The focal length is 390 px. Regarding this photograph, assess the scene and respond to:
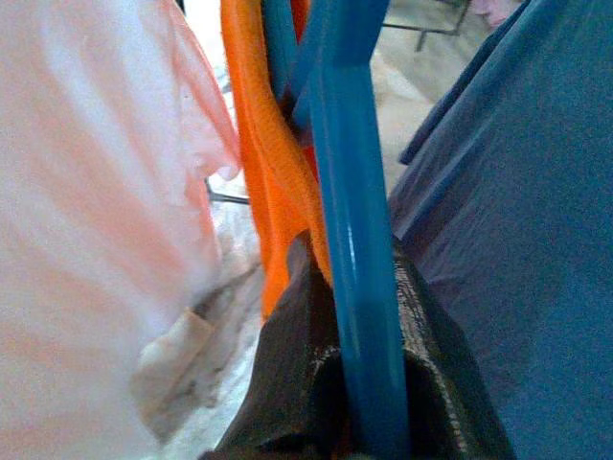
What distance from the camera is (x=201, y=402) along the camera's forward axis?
695 mm

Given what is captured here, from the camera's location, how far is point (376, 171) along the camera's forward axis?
6.0 cm

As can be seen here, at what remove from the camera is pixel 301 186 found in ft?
0.242

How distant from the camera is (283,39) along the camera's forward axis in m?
0.081

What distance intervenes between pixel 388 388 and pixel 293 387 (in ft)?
0.048

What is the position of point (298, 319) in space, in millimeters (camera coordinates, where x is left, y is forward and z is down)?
(1, 66, 16)

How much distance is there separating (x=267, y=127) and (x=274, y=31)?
0.022 m

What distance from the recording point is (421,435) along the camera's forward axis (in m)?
0.059

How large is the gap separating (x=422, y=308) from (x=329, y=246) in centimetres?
2.0

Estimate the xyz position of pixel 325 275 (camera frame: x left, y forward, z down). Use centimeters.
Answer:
(-0.3, 7.2, 0.9)

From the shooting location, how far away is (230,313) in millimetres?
776

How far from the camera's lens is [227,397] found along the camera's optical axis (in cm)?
70.3

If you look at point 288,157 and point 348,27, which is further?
point 288,157

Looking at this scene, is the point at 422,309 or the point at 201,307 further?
the point at 201,307

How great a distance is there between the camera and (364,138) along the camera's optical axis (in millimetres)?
59

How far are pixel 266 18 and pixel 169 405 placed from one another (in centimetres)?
74.7

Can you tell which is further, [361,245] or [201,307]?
[201,307]
